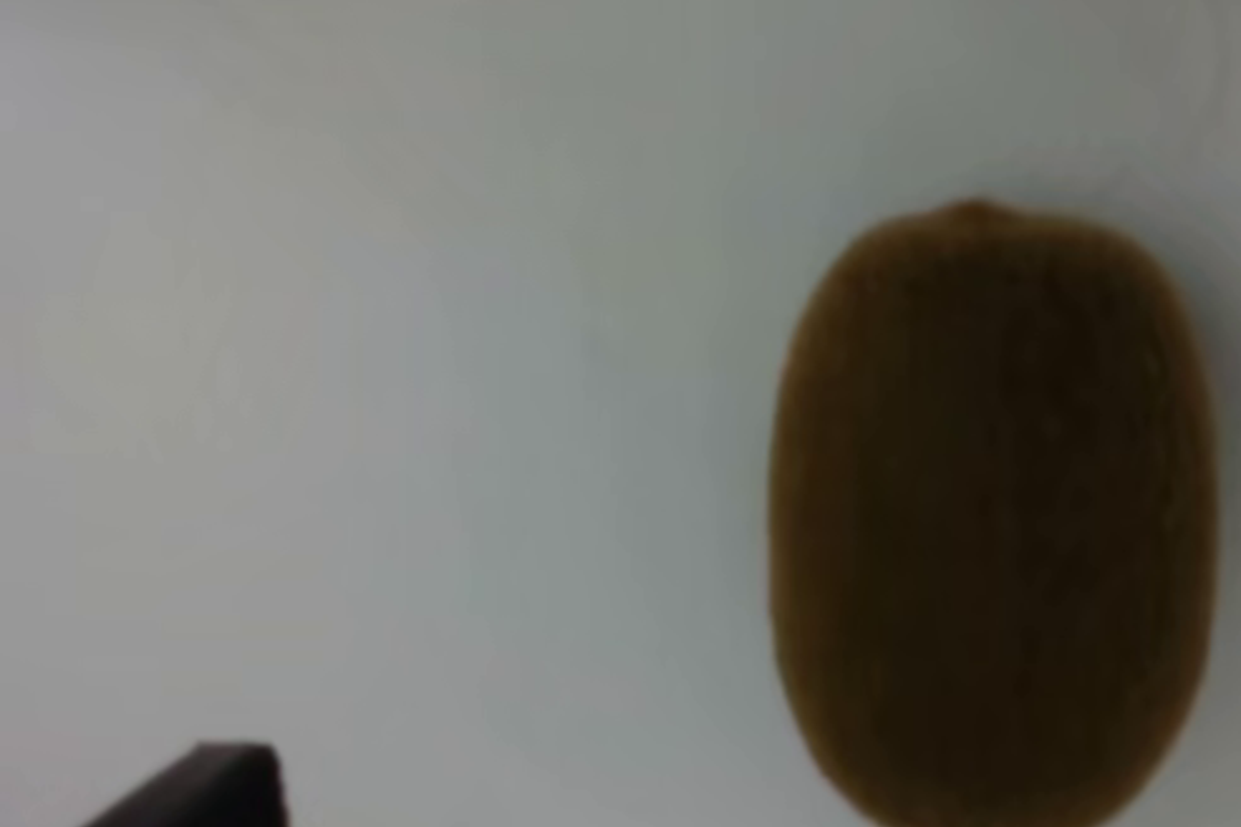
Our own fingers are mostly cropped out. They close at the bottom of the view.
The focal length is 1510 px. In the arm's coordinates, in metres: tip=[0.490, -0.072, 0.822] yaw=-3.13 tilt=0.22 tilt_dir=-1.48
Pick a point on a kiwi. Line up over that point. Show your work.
Kiwi: pixel (995, 465)
Going straight down, the gripper lands at: (852, 604)
Error right in the picture ≈ 0.016 m
Error up in the picture ≈ 0.017 m
Picture right, in the arm's axes = (cos(yaw), sin(yaw)) = (cos(-3.13), sin(-3.13)) = (-1.000, -0.012)
Picture up, in the arm's axes = (-sin(yaw), cos(yaw)) = (0.012, -1.000)
Move = error right · picture right + error up · picture up = 0.016 · (-1.000, -0.012) + 0.017 · (0.012, -1.000) = (-0.016, -0.017) m
Goal = tip + move = (0.490, -0.072) + (-0.016, -0.017) = (0.474, -0.089) m
Length of the move = √((-0.016)² + (-0.017)²) = 0.023 m
Lined up before moving (within 0.02 m)? 0.023 ≥ 0.02, so no
